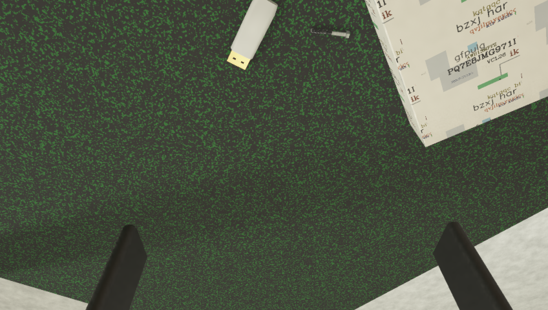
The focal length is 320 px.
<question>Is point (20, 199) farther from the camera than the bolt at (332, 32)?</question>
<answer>Yes</answer>
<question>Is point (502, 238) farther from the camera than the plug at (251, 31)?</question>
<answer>Yes</answer>
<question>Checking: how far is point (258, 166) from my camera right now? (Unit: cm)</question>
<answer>About 29.3 centimetres</answer>
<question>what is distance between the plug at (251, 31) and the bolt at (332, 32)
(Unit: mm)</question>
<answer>About 55 millimetres</answer>
